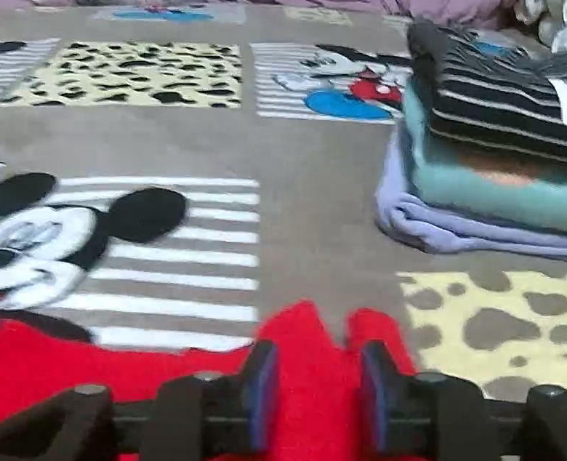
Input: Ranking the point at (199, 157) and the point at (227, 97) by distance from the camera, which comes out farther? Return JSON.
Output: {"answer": "point at (227, 97)"}
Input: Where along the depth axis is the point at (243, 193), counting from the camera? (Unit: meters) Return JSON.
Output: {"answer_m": 0.374}
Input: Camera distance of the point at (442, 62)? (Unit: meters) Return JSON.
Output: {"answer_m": 0.308}
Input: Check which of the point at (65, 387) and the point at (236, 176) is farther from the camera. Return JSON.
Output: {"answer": "point at (236, 176)"}
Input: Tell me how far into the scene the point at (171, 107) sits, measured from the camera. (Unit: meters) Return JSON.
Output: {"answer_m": 0.523}
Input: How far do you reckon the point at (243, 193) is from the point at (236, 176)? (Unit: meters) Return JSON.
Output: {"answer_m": 0.030}
